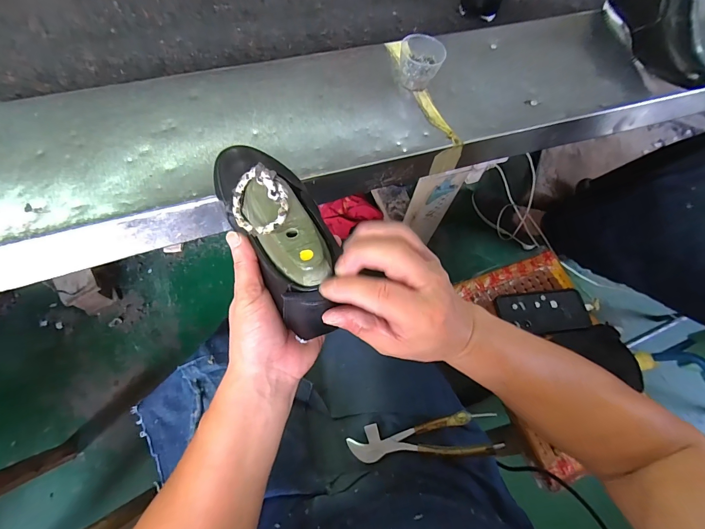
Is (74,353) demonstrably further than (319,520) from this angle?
Yes

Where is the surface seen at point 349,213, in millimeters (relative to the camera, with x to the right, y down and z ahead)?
(-11, -182, 1237)

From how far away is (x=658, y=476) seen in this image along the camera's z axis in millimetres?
273

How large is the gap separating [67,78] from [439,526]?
0.781 metres

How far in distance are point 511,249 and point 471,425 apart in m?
0.959

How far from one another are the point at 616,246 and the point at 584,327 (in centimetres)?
34.5

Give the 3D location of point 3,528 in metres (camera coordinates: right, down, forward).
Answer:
(-0.796, 0.602, 0.794)

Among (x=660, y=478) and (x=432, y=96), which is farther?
(x=432, y=96)

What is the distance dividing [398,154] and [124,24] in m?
0.537

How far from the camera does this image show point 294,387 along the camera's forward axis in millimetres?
301

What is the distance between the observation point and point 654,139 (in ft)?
4.979

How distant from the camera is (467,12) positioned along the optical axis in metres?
0.668

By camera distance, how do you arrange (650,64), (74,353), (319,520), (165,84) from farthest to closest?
(74,353), (650,64), (165,84), (319,520)

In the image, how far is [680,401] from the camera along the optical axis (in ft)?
3.902

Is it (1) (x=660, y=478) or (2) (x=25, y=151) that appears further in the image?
(2) (x=25, y=151)

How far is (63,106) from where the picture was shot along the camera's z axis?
45.8 cm

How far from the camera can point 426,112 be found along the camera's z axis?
19.92 inches

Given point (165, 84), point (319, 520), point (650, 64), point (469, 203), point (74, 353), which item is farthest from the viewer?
point (469, 203)

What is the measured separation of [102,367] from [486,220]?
1373 mm

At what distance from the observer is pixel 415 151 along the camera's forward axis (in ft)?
1.555

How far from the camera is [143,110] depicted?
466 millimetres

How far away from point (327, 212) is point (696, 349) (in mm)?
1111

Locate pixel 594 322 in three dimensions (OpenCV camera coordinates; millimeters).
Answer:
(474, 114, 682)
